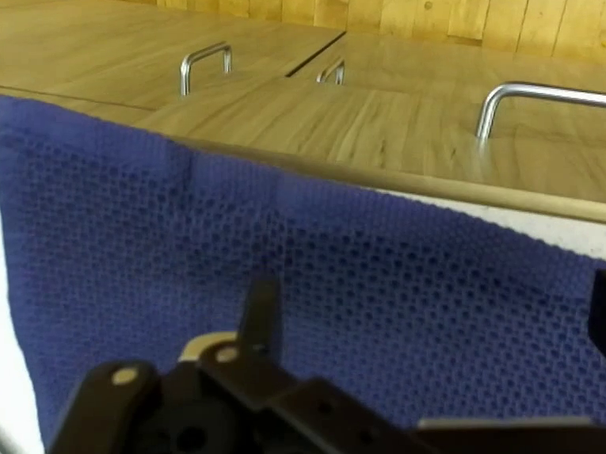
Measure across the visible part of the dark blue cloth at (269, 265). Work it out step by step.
Real size ≈ 22.8 cm
Edge pixels: (8, 269), (602, 261)
Size in the image = √((602 − 8)² + (269 − 261)²) = 594 px
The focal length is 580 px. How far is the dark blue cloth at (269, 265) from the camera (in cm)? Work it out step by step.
Distance from the camera = focal length × real size / size in the image = 580 × 22.8 / 594 = 22.3 cm
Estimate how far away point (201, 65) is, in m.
0.534
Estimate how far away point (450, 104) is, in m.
0.365
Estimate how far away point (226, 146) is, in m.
0.256
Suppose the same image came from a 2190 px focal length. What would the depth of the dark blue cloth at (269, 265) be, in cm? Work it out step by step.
Distance from the camera = focal length × real size / size in the image = 2190 × 22.8 / 594 = 84.1 cm
